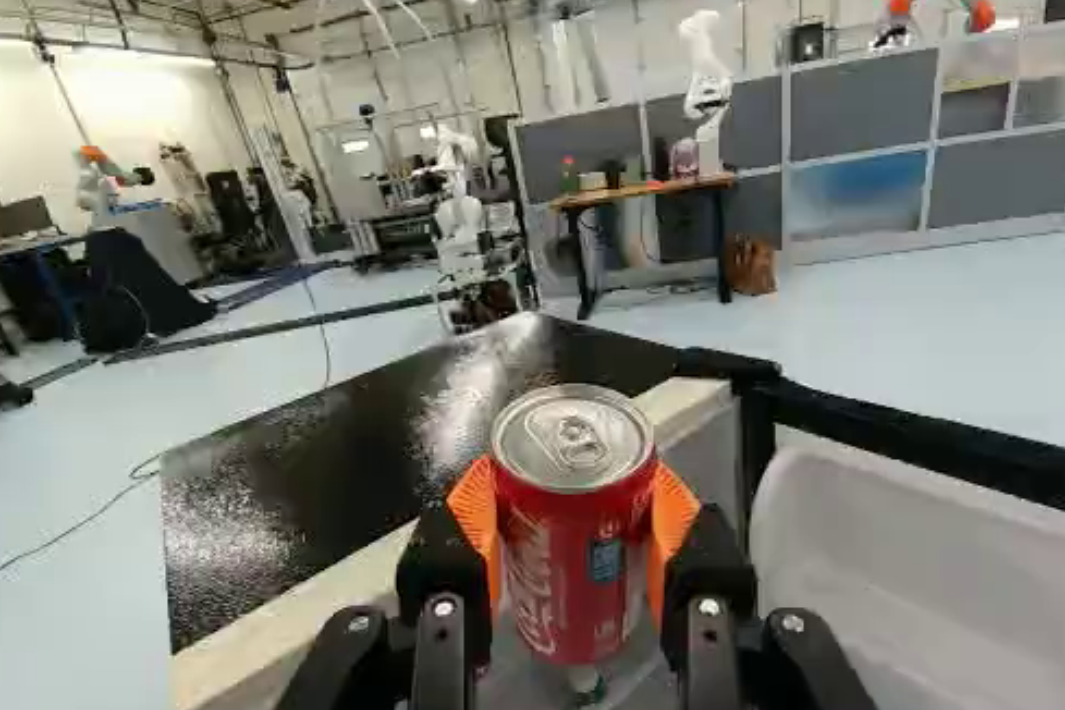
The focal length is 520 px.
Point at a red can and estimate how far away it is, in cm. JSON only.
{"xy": [571, 443], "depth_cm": 17.0}
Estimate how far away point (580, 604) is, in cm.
17.9
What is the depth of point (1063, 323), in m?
2.259
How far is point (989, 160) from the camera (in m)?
3.266
